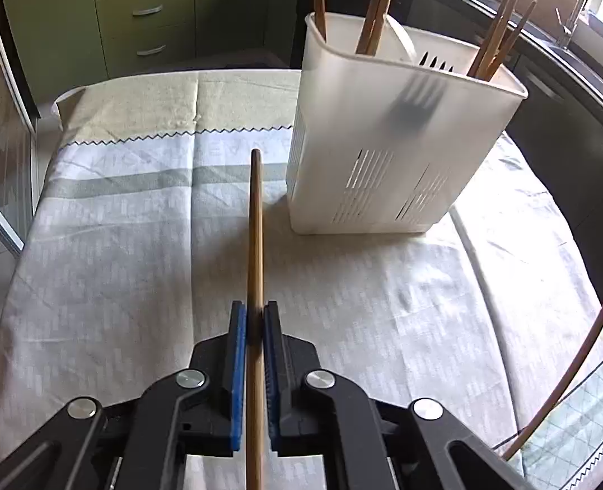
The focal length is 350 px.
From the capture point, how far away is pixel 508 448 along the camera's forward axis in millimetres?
204

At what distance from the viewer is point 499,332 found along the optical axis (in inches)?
10.19

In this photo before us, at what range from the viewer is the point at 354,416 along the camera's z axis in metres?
0.071

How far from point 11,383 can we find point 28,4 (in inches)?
59.90

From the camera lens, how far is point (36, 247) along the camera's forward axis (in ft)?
0.724

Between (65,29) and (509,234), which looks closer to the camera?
(509,234)

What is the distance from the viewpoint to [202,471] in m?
0.171

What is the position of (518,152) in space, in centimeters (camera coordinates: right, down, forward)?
(32.7, -13.0, 42.5)

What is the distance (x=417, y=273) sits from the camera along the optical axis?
0.910 feet

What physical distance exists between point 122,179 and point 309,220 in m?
0.173

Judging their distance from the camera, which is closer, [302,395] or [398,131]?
[302,395]

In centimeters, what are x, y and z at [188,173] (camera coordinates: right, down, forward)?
(-10.0, -6.4, 29.2)

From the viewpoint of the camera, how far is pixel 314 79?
0.544 feet

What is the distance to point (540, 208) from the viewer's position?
363 mm

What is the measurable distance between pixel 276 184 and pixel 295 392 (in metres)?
0.241

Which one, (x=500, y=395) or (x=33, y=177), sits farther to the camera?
(x=33, y=177)

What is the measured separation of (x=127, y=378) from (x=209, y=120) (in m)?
0.264
